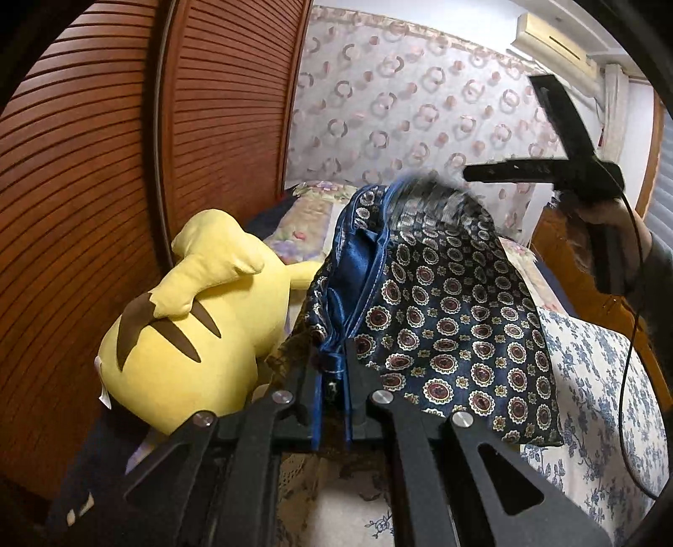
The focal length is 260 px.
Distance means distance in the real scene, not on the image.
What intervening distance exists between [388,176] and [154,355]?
1.950m

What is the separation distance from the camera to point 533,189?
158.2 cm

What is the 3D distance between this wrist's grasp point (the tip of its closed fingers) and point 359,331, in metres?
0.017

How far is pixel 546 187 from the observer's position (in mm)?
1566

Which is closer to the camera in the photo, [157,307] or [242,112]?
[157,307]

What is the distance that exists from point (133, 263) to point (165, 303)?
0.261 m

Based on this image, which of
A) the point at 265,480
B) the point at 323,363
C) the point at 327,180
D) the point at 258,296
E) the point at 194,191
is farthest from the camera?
the point at 327,180

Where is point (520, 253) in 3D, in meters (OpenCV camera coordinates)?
(1.058, -0.151, 1.180)

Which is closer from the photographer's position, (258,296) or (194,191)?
(258,296)

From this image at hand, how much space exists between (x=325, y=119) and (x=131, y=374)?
1965 mm

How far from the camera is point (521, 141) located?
1.410m

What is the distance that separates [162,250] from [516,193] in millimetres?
2306

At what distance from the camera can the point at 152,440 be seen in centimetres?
26.1

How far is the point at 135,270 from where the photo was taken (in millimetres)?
424

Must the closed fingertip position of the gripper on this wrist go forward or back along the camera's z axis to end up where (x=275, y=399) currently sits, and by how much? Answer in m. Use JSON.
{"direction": "back", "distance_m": 0.055}

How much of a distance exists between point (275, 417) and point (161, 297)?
279 millimetres

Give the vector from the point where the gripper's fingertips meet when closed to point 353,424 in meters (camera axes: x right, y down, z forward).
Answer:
(0.006, 0.009, -0.061)

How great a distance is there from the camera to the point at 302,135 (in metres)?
1.767

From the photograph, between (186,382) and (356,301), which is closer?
(356,301)

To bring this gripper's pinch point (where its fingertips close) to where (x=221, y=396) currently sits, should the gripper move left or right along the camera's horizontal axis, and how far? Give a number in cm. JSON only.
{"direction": "left", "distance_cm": 14.0}

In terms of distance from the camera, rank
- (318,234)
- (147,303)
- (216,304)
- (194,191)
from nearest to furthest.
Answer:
(147,303)
(216,304)
(194,191)
(318,234)

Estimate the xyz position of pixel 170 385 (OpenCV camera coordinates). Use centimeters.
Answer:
(-18.4, 11.9, 23.1)

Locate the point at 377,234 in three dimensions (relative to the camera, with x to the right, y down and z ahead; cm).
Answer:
(3.1, -3.2, 17.8)

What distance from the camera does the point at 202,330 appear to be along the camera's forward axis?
304mm

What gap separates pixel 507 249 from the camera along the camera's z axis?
116.7 cm

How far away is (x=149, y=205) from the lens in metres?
0.417

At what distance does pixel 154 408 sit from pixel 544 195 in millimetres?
2635
